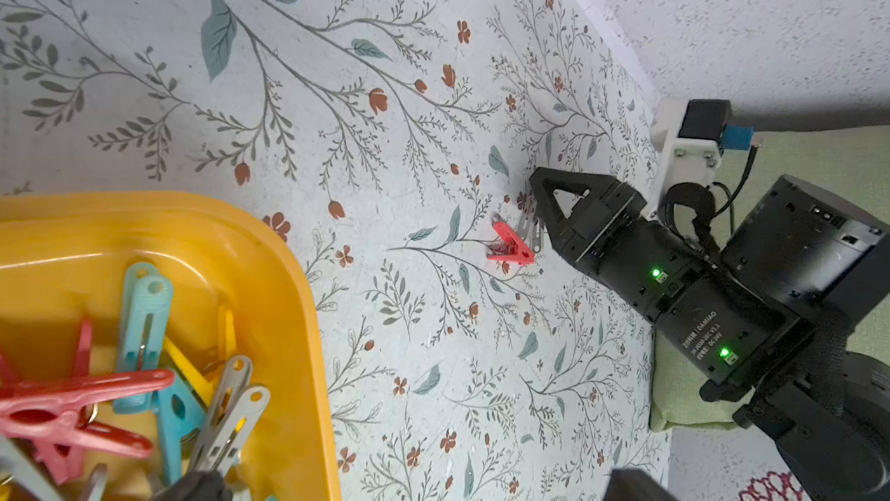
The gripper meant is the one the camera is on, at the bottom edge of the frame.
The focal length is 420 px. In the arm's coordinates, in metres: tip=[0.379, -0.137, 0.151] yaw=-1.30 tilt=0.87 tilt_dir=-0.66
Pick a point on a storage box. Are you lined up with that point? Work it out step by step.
Storage box: pixel (43, 268)
Going straight down, the gripper lands at: (223, 376)
Offset right in the picture ~ -0.060 m
Offset up in the picture ~ 0.047 m
Picture right, in the arm's axes = (cos(yaw), sin(yaw)) = (cos(-1.30), sin(-1.30)) = (0.267, -0.964)
Picture up, in the arm's axes = (-sin(yaw), cos(yaw)) = (0.964, 0.267)
Move = offset right * picture right + offset up * picture up = -0.060 * (0.267, -0.964) + 0.047 * (0.964, 0.267) = (0.029, 0.070) m
Target = tip + move = (0.379, -0.137) + (0.029, 0.070) = (0.408, -0.067) m
Length of the move = sqrt(0.029**2 + 0.070**2) = 0.076 m
Lined up (within 0.02 m)? 0.076 >= 0.02, so no
